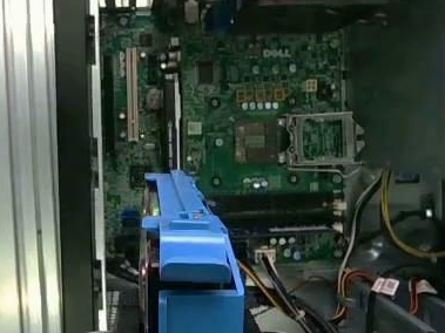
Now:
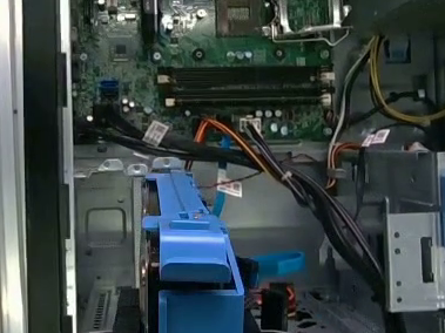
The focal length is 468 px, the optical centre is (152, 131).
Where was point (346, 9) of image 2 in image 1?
[360, 145]
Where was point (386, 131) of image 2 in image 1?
[396, 282]
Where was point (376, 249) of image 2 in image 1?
out of view
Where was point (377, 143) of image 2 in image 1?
[387, 294]
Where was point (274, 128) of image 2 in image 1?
[287, 253]
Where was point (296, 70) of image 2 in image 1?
[309, 197]
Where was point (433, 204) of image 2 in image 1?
out of view
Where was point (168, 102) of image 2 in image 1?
hidden
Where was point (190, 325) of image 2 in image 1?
moved
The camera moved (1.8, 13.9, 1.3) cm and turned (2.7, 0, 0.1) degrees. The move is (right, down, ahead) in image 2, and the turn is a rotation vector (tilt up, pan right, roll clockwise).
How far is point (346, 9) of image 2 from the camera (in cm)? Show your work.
In image 1: (360, 145)
Lens distortion: small
Without the rotation = (360, 145) rotated by (-2.7, 0, -0.1) degrees = (361, 167)
Parallax in y = 167 − 9 = 158 px
Pixels from centre = 167 − 131 = 36 px
Depth = (focal length × move down − pixels from centre × move ahead) / parallax = (468 × 13.9 − 36 × 1.3) / 158 = (6505.2 − 46.8) / 158 = 6458.4 / 158 = 40.9 cm
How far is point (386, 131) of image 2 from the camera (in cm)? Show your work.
In image 1: (396, 282)
Lens distortion: small
Without the rotation = (396, 282) rotated by (-2.7, 0, -0.1) degrees = (400, 306)
Parallax in y = 306 − 131 = 175 px
Pixels from centre = 306 − 131 = 175 px
Depth = (focal length × move down − pixels from centre × move ahead) / parallax = (468 × 13.9 − 175 × 1.3) / 175 = (6505.2 − 227.5) / 175 = 6277.7 / 175 = 35.9 cm
